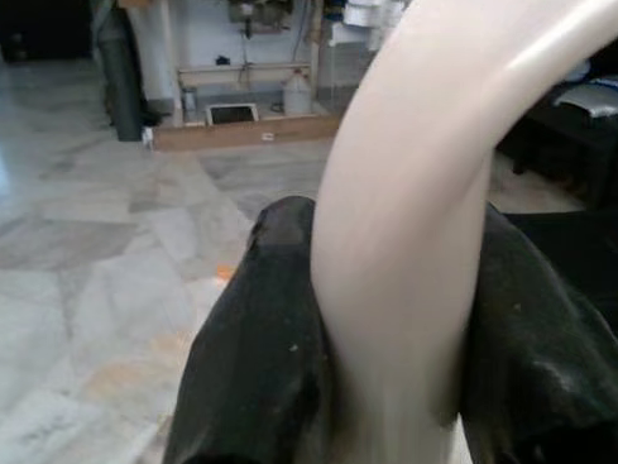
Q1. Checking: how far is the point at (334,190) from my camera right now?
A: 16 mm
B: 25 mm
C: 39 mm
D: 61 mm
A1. D

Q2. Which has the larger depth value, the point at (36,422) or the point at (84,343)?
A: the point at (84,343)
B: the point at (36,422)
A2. A

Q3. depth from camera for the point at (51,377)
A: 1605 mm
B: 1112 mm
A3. B

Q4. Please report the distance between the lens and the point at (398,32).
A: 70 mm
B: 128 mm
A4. A

